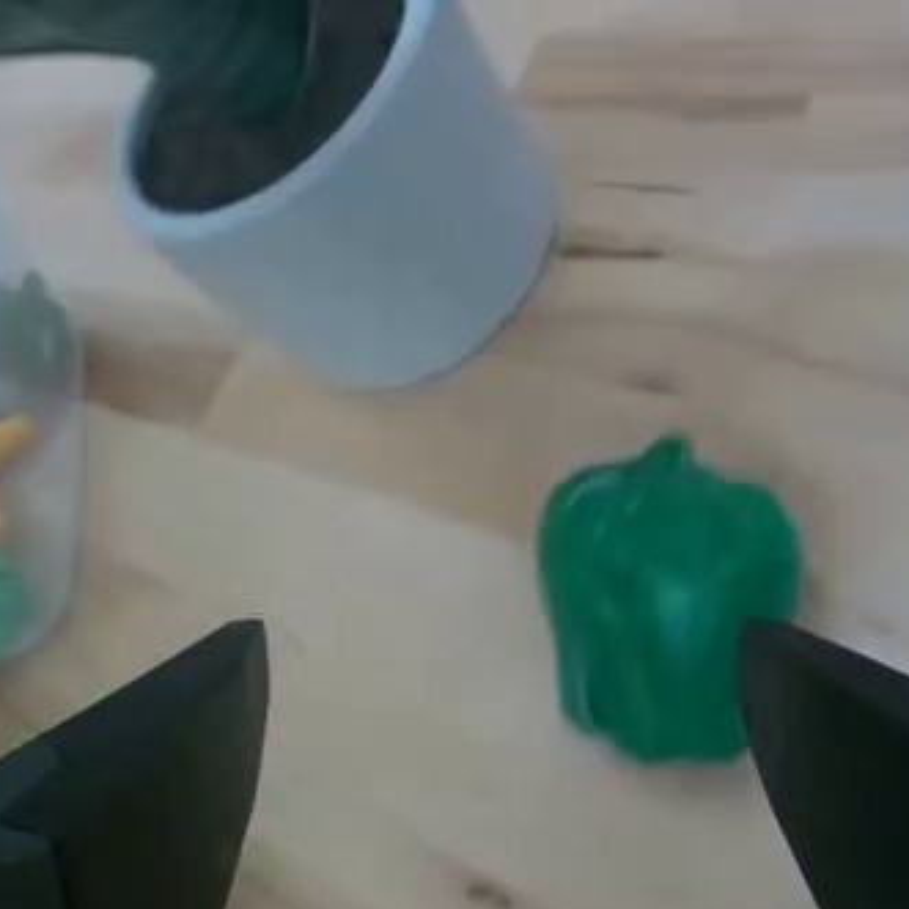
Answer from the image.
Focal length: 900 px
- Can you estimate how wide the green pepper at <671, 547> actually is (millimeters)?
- Measured across, the green pepper at <671, 547> comes to 43 mm.
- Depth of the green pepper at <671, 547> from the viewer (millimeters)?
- The camera sees the green pepper at <671, 547> at a depth of 149 mm.
